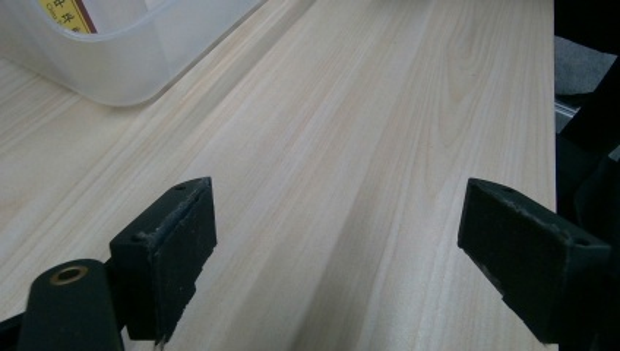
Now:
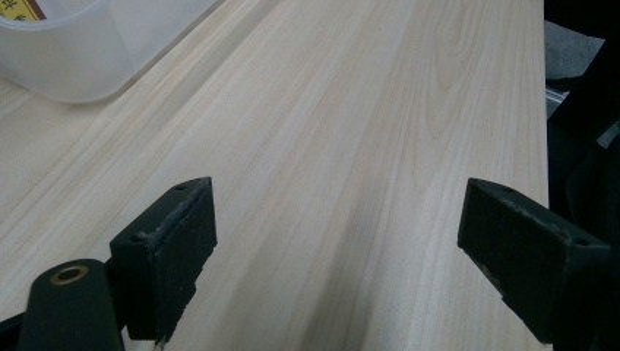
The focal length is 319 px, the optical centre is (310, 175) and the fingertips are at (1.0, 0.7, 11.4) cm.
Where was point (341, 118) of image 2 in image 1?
[358, 125]
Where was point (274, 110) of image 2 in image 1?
[295, 116]
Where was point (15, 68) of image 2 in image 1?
[67, 73]
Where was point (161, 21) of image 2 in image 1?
[196, 34]
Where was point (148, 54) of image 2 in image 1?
[182, 64]
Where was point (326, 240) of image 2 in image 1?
[343, 237]
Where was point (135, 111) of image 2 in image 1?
[169, 115]
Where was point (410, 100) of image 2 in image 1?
[423, 110]
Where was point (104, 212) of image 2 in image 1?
[141, 205]
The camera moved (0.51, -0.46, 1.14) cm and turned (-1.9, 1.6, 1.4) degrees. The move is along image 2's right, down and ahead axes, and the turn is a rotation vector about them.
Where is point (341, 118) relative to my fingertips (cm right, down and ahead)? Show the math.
Match in image 1: (358, 125)
Lens distortion: small
With the camera's turn undone = (358, 125) rotated by (1.9, -1.6, -1.4) degrees = (348, 113)
Disparity in x = 348 - 341 = 7 px, too small to triangulate
Estimated depth: about 17.8 cm
Right of the camera = (x - centre x) * depth / focal length = (341 - 310) * 17.8 / 319 = 1.7 cm
Down from the camera = (y - centre y) * depth / focal length = (118 - 175) * 17.8 / 319 = -3.2 cm
From the fingertips = (right, down, depth) - fingertips = (1.7, -3.2, 17.8) - (1.0, 0.7, 11.4) = (0.7, -3.9, 6.4) cm
Between the fingers? no
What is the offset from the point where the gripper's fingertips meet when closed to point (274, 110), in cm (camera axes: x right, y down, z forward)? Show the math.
Match in image 1: (295, 116)
Lens distortion: small, but there's too little parallax to triangulate reliably
Estimated depth: about 17.4 cm
Right of the camera = (x - centre x) * depth / focal length = (274 - 310) * 17.4 / 319 = -2.0 cm
Down from the camera = (y - centre y) * depth / focal length = (110 - 175) * 17.4 / 319 = -3.5 cm
From the fingertips = (right, down, depth) - fingertips = (-2.0, -3.5, 17.4) - (1.0, 0.7, 11.4) = (-3.0, -4.2, 6.0) cm
Between the fingers? no
